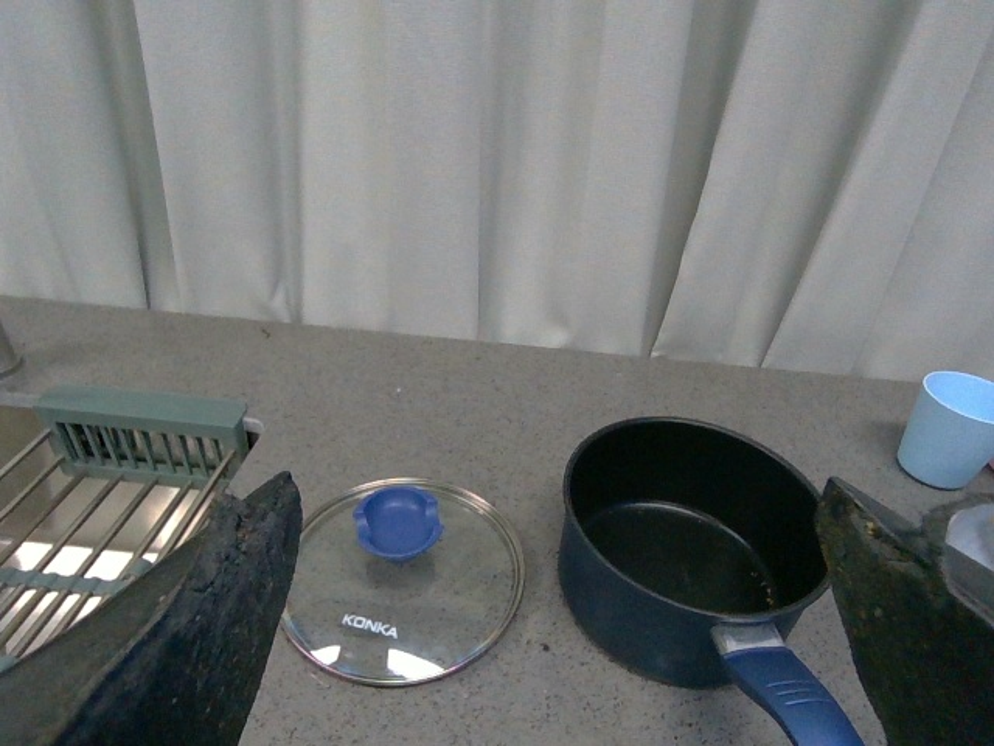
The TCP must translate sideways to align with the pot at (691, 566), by 0.13 m to the right.
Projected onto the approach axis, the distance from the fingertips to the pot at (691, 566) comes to 0.24 m.
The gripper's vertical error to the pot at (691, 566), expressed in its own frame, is 0.27 m down.
